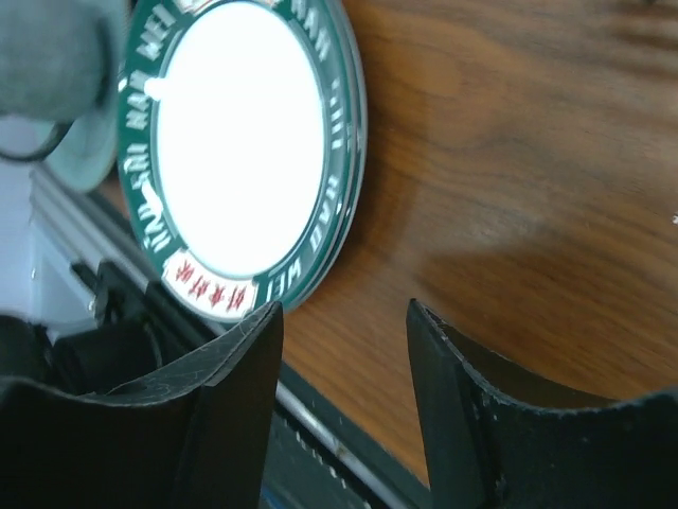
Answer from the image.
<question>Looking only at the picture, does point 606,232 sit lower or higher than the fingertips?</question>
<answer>higher</answer>
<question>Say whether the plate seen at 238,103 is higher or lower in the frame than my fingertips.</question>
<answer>higher</answer>
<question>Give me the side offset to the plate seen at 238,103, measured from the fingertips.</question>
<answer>5.8 cm left</answer>
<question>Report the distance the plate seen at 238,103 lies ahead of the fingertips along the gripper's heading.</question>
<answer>13.0 cm</answer>
